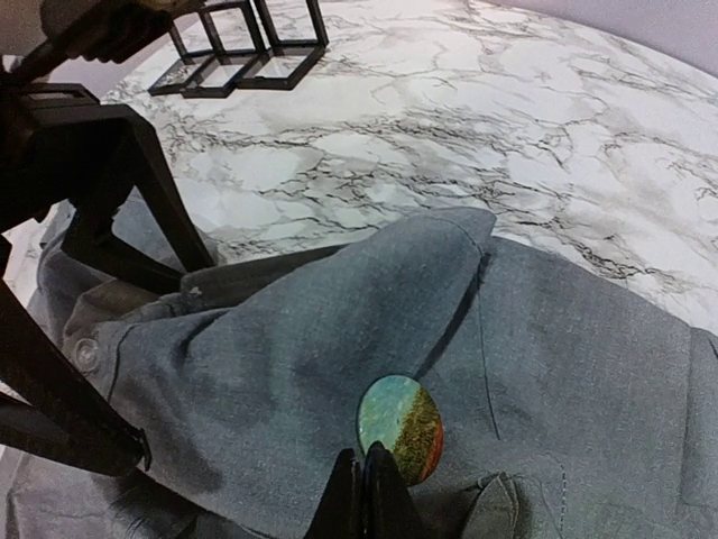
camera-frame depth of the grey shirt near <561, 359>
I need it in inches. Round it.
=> 6 in.
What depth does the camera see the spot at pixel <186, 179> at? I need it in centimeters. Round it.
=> 28 cm.
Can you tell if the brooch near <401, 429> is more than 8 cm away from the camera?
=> Yes.
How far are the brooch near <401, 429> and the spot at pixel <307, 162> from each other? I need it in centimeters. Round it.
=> 20 cm.
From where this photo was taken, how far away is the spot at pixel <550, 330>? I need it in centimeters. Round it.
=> 17 cm.
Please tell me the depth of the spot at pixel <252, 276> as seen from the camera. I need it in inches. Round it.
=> 6 in.
